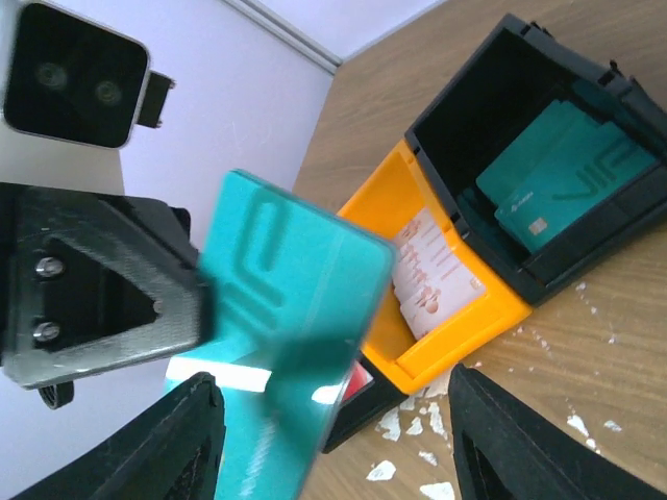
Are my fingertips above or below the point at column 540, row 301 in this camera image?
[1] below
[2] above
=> [1] below
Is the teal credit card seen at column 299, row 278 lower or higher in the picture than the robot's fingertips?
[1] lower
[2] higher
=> [2] higher
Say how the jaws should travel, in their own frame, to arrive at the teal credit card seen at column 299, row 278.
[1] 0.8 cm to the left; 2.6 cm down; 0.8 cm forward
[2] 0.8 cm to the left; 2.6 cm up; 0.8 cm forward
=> [2] 0.8 cm to the left; 2.6 cm up; 0.8 cm forward
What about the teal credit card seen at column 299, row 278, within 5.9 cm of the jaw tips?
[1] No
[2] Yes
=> [2] Yes
